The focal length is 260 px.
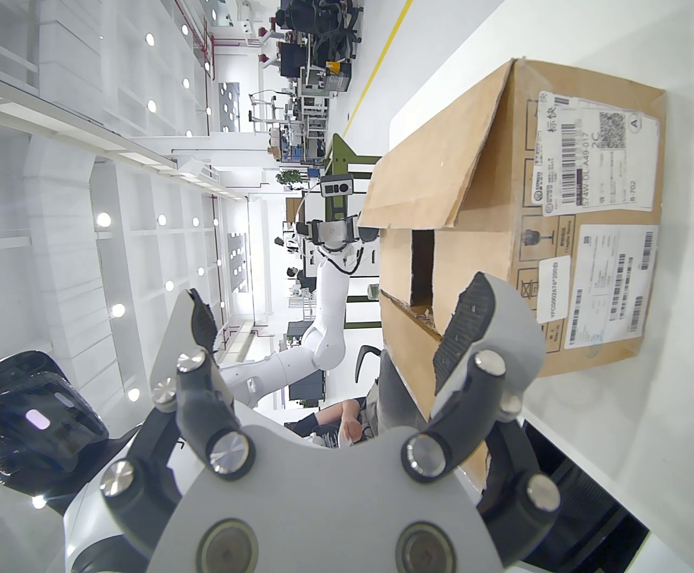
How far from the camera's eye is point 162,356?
0.083m

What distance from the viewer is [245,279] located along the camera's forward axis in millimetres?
6900

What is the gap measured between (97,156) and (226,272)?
11.716ft

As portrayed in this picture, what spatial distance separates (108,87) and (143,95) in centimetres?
80.3

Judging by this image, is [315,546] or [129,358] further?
[129,358]

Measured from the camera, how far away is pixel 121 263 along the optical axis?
437.9 centimetres

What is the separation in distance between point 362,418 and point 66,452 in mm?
907

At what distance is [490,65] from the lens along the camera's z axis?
375 millimetres

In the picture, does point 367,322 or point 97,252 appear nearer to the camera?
point 367,322

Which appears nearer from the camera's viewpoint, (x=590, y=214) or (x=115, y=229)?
(x=590, y=214)

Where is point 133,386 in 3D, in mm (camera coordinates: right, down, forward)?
(-3667, 1995, 4483)

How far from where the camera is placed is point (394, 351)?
430 mm

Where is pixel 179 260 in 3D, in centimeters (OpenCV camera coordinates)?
(-356.8, -34.8, 578.2)

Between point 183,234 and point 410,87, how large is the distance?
574.7 cm

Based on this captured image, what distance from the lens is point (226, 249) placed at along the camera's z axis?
6.895 meters

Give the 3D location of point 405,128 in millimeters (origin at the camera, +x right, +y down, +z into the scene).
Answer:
(190, -406, 698)

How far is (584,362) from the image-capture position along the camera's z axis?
0.660 feet

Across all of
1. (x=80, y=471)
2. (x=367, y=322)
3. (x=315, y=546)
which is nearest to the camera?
(x=315, y=546)

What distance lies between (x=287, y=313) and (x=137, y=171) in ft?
14.212

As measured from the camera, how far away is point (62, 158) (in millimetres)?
3557

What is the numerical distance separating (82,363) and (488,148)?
5.605m

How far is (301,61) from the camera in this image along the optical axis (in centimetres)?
376.8

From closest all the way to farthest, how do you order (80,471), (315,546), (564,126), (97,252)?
(315,546) < (564,126) < (80,471) < (97,252)
